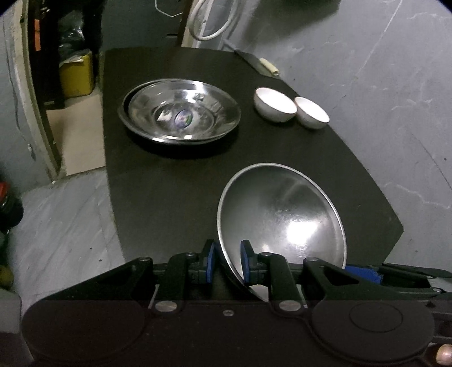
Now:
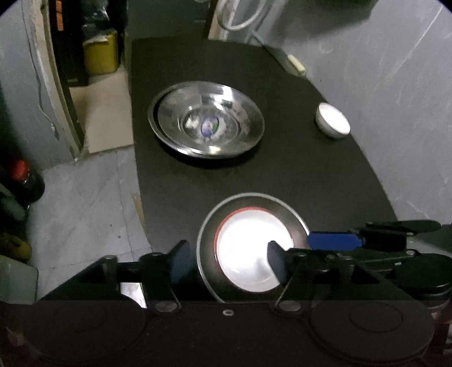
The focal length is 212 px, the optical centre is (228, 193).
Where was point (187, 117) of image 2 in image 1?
[159, 111]
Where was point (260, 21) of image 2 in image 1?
[231, 30]
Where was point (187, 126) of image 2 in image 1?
[160, 119]
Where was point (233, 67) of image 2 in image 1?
[205, 69]
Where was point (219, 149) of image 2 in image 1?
[194, 137]
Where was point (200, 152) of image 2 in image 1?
[173, 137]
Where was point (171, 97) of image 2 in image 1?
[142, 92]
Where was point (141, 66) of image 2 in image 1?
[114, 71]
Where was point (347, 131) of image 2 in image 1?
[327, 121]
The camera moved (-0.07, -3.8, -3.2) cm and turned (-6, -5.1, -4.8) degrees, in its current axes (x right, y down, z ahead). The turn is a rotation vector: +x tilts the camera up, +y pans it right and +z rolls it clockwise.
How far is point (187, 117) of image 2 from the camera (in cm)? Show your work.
Match in image 1: (159, 111)
Lens distortion: too large to triangulate
Estimated depth ≈ 30.6 cm
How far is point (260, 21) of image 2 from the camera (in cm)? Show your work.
Match in image 1: (231, 30)
Lens distortion: too large to triangulate
Estimated depth ≈ 60.8 cm
